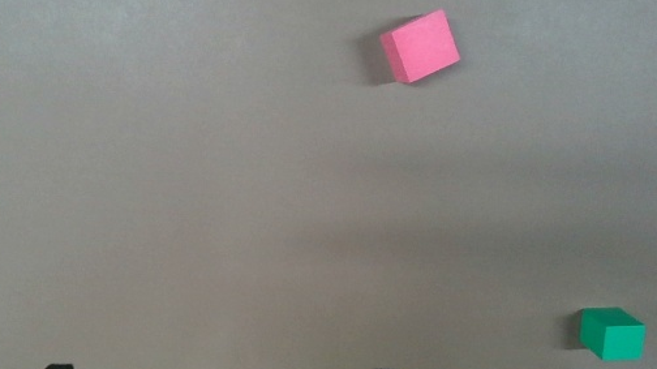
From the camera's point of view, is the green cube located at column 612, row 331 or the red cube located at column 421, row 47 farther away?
the green cube
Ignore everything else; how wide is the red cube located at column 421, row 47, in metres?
~0.071 m
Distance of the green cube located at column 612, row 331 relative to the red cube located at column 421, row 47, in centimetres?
~44.3 cm
